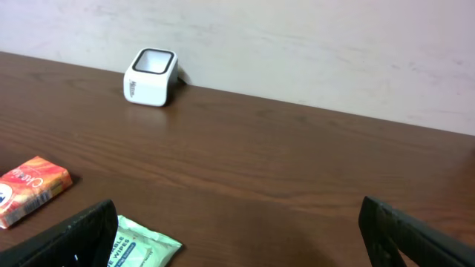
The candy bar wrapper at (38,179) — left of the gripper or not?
Yep.
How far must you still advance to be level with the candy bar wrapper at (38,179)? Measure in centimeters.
14.3 cm.
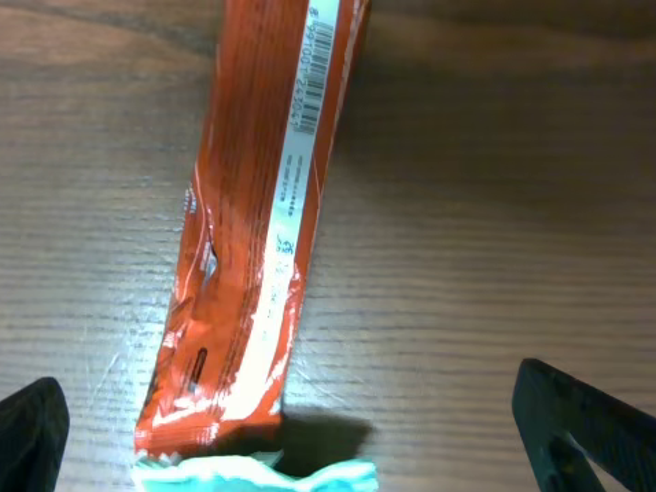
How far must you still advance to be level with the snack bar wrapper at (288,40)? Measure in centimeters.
8.6 cm.
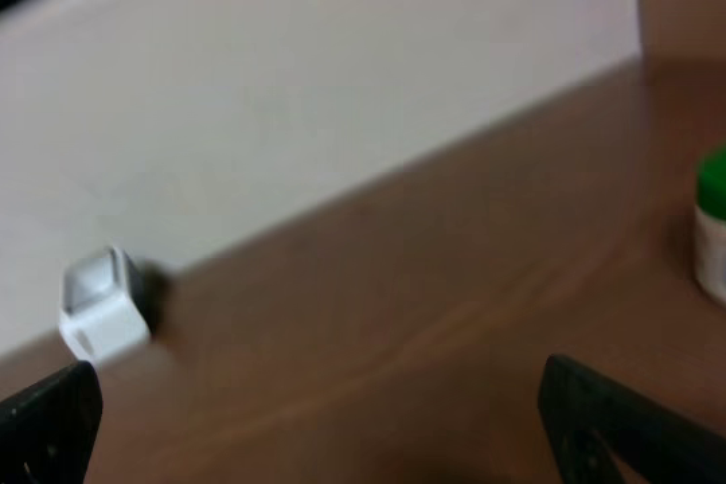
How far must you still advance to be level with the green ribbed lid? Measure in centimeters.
12.2 cm.
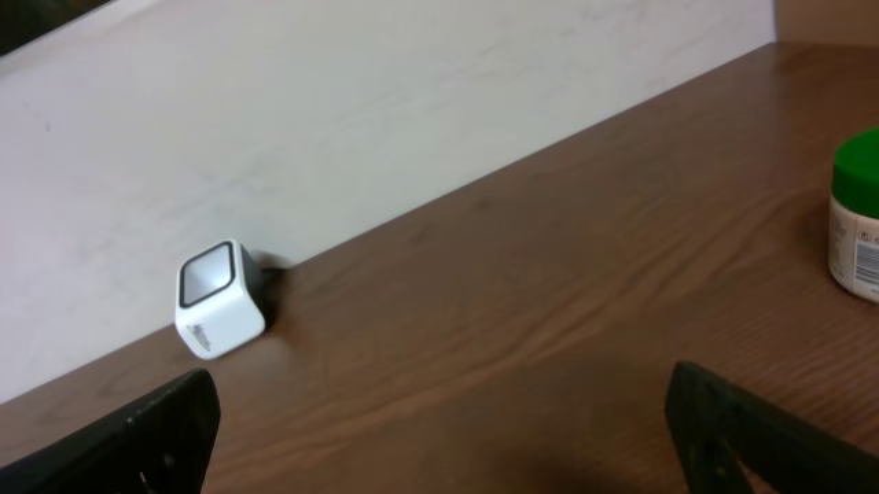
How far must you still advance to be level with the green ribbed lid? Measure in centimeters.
12.2 cm.
